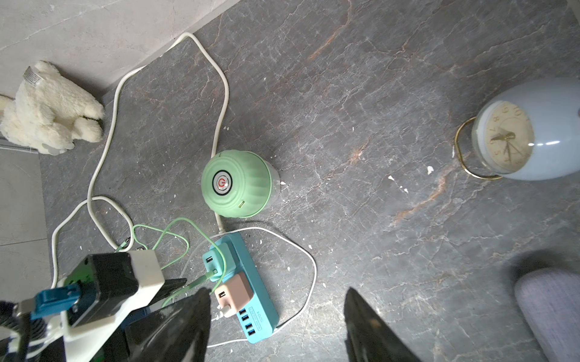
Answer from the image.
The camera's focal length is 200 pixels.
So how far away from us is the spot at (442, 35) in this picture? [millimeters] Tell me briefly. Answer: Looks like 272 mm.
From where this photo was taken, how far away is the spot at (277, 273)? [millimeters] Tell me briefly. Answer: 336 mm from the camera.
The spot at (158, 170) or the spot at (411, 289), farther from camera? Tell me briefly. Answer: The more distant is the spot at (158, 170).
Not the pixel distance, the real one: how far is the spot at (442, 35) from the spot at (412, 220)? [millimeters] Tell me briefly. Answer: approx 235 mm
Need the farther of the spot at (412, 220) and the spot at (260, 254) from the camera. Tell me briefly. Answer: It's the spot at (260, 254).
